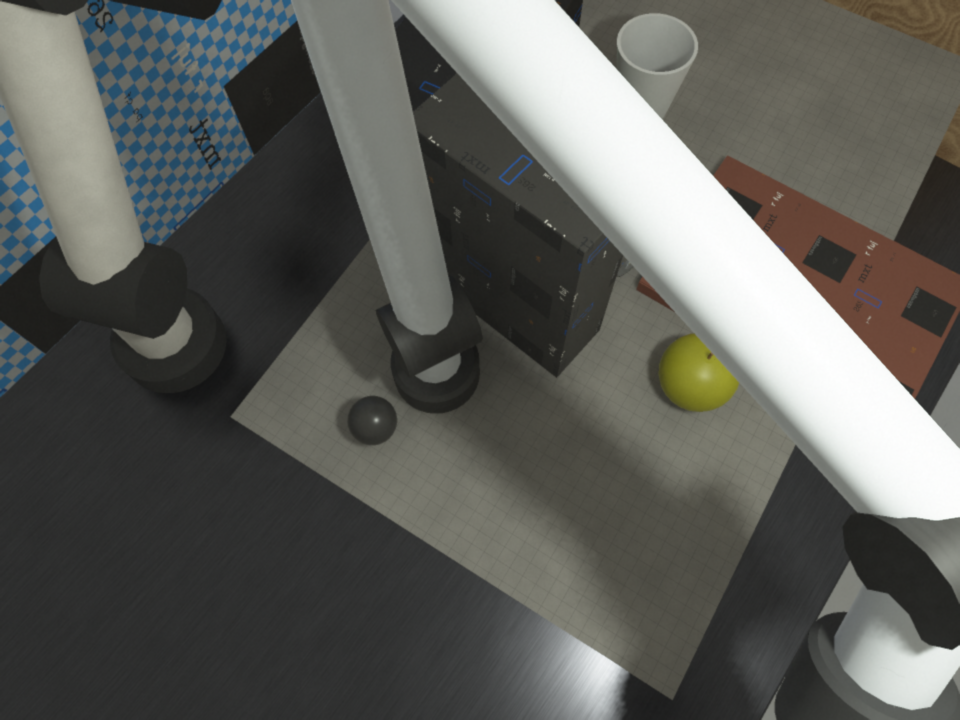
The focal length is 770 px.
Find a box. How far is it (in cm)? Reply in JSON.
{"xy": [512, 231], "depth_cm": 50.4}
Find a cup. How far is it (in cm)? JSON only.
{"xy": [656, 54], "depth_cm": 73.1}
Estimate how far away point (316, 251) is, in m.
0.70
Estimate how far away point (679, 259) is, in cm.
26.6
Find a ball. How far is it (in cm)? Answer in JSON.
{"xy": [372, 420], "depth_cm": 59.4}
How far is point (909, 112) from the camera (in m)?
0.75
